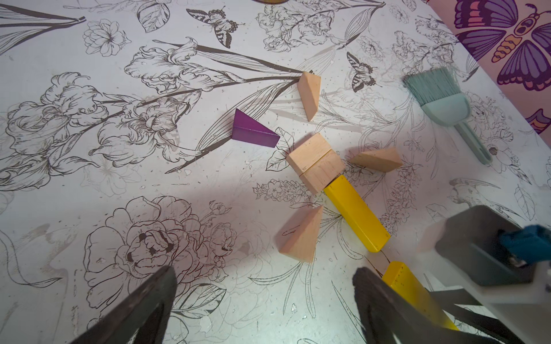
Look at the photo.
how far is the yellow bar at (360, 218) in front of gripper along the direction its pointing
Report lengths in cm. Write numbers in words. twelve centimetres
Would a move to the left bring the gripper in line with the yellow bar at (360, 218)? no
